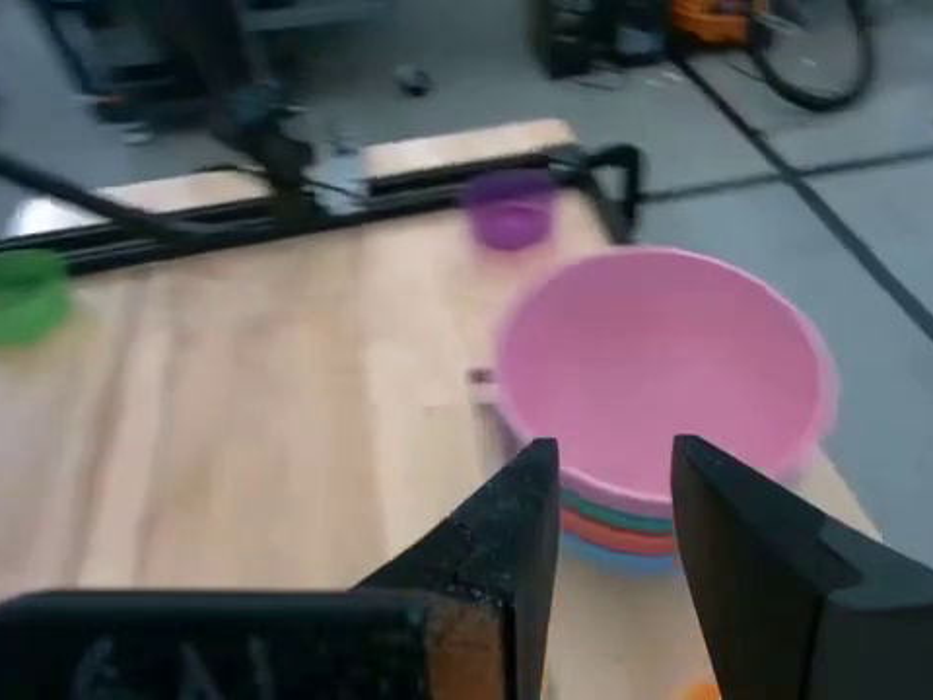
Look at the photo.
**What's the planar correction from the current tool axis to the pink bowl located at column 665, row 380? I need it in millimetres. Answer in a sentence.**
The sideways and vertical offset from the gripper's axis to the pink bowl located at column 665, row 380 is 50 mm to the right and 74 mm down.

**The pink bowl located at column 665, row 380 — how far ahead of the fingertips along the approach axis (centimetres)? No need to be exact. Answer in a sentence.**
Projected onto the approach axis, the distance from the fingertips to the pink bowl located at column 665, row 380 comes to 21 cm.

